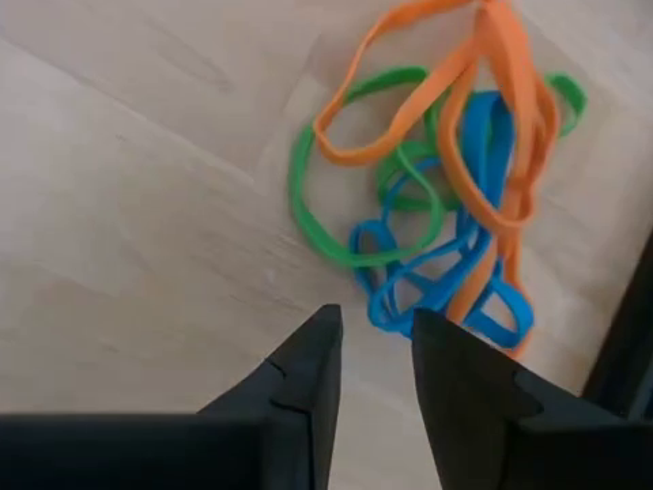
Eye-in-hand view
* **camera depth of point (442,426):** 8.6 centimetres.
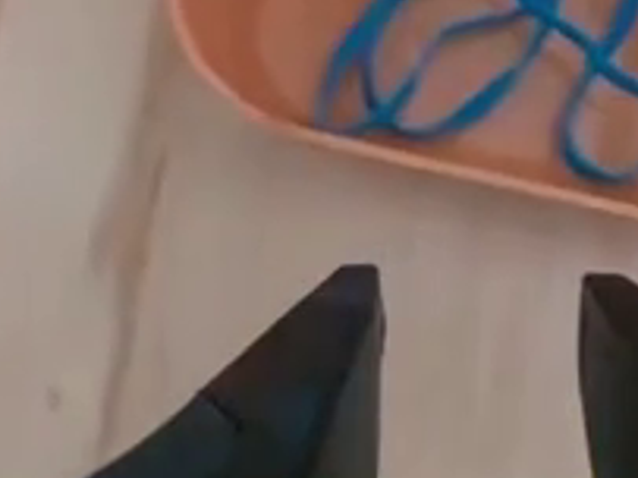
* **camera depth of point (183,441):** 6.9 centimetres.
